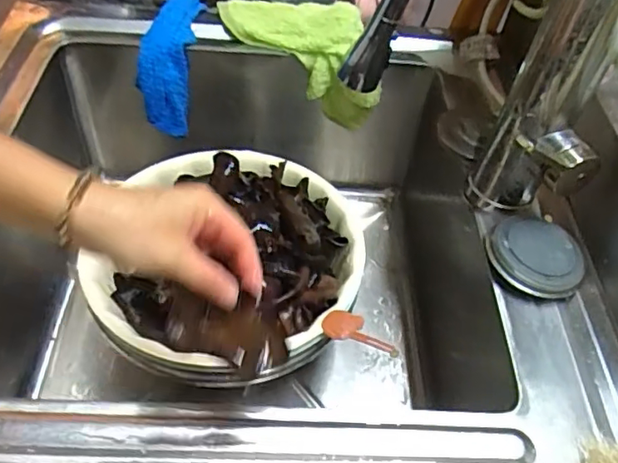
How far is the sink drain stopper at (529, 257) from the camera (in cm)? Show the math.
Opposite edges: (488, 257), (584, 258)
Actual span ≈ 8.2 cm
Span in the image = √((584 - 488)² + (258 - 257)²) = 96 px
Focal length ≈ 580 px
Depth = focal length × actual span / span in the image = 580 × 8.2 / 96 = 49.5 cm
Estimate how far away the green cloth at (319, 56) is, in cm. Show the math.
Opposite edges: (220, 2), (363, 124)
Actual span ≈ 24.0 cm
Span in the image = √((363 - 220)² + (124 - 2)²) = 188 px
Depth = focal length × actual span / span in the image = 580 × 24.0 / 188 = 74.0 cm
